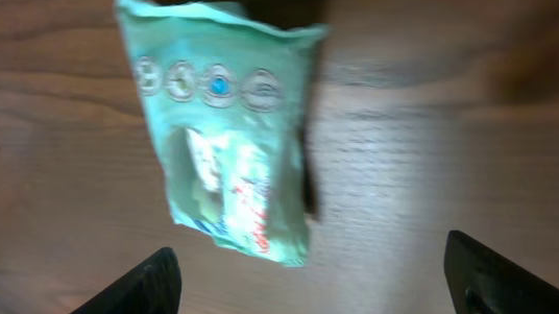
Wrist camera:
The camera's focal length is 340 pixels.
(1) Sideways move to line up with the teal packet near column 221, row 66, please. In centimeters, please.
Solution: 2.5 centimeters left.
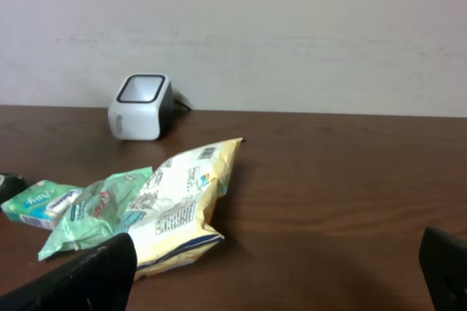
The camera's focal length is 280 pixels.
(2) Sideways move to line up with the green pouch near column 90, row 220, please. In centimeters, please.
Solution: 18.1 centimeters left.
